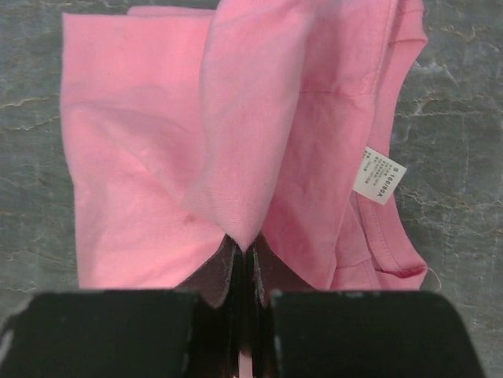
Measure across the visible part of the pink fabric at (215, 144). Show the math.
Real size ≈ 22.1 cm
Opposite edges: (64, 144), (388, 144)
Apparent size = 388 − 64 = 324 px
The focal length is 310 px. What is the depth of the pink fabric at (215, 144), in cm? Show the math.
Distance = focal length × real size / apparent size = 310 × 22.1 / 324 = 21.1 cm
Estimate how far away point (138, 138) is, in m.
0.194
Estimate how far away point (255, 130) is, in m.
0.134
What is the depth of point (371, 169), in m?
0.205
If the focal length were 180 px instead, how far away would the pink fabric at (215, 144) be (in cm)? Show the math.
Distance = focal length × real size / apparent size = 180 × 22.1 / 324 = 12.3 cm
